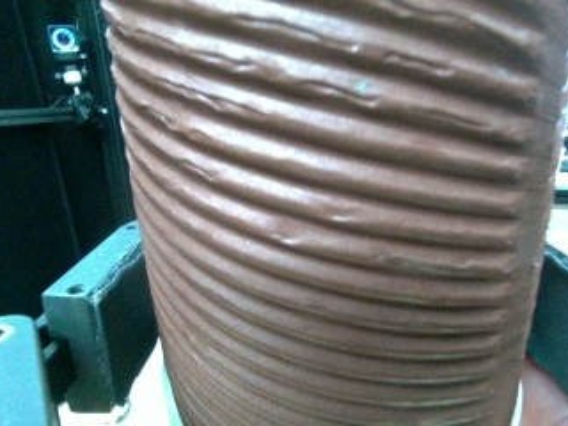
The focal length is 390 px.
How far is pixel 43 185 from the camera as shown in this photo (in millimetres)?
1145

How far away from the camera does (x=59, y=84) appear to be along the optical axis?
114.8cm

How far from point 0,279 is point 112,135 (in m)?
0.498

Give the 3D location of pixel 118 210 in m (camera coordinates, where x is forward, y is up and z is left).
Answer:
(1.308, 0.009, 0.551)

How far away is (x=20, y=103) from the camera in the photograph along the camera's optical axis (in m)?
1.065

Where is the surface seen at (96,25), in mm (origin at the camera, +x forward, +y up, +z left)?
(1121, 537, 535)

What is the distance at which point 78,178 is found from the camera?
1234 mm

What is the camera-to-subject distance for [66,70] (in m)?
1.141

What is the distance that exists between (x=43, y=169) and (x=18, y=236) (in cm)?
20.1

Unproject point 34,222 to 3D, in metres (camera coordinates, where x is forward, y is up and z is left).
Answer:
(1.130, -0.028, 0.713)

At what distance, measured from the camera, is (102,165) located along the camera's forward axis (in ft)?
4.227

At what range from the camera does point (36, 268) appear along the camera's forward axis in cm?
114.1

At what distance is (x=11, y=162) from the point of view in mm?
1058

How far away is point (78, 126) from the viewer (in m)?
1.202
